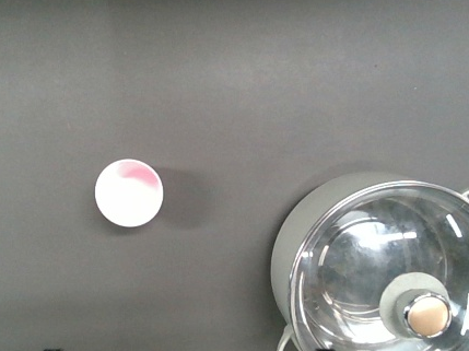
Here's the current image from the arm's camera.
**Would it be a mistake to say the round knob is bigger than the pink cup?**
yes

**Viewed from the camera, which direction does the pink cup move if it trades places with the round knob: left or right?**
right

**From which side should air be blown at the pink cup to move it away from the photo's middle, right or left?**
right

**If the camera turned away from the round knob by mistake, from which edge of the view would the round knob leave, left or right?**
right

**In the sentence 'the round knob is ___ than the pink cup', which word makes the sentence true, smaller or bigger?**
smaller

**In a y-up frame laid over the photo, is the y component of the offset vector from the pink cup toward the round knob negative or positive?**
negative

